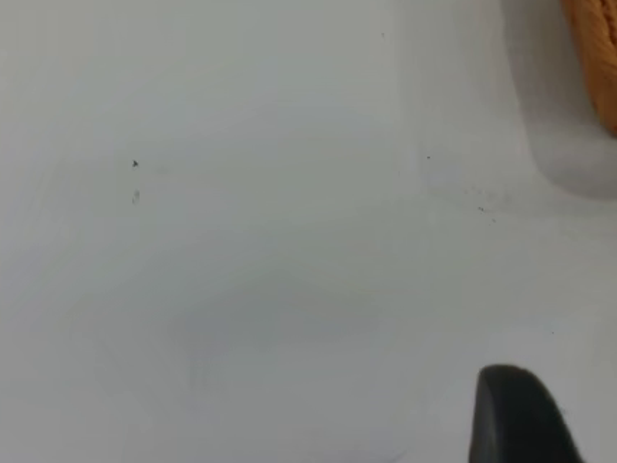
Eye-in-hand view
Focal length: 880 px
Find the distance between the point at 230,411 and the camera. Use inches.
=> ~17.1 in
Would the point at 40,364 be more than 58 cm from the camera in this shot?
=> Nope
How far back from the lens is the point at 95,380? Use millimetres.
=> ~443 mm
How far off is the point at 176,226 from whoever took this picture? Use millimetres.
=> ~482 mm
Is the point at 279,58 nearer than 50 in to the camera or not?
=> Yep
